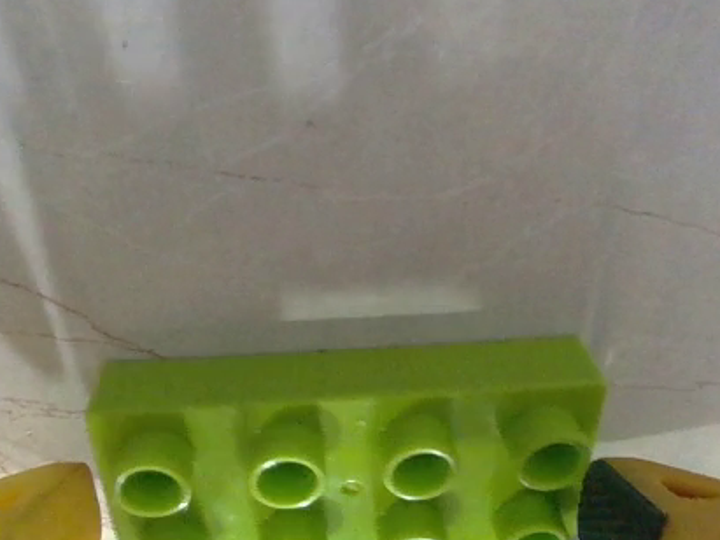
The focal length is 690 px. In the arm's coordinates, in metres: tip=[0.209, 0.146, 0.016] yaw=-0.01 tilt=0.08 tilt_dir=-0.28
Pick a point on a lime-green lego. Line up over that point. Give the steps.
Lime-green lego: pixel (286, 465)
Spot straight below the gripper: (340, 499)
Offset right in the picture ≈ -0.007 m
Offset up in the picture ≈ 0.008 m
Picture right, in the arm's axes = (cos(yaw), sin(yaw)) = (cos(-0.01), sin(-0.01)) = (1.000, -0.010)
Picture up, in the arm's axes = (-sin(yaw), cos(yaw)) = (0.010, 1.000)
Move = offset right * picture right + offset up * picture up = -0.007 * (1.000, -0.010) + 0.008 * (0.010, 1.000) = (-0.007, 0.008) m
Target = tip + move = (0.209, 0.146) + (-0.007, 0.008) = (0.202, 0.154) m
Length of the move = sqrt((-0.007)^2 + 0.008^2) = 0.011 m
Already lined up (within 0.02 m)? 0.011 < 0.02, so yes
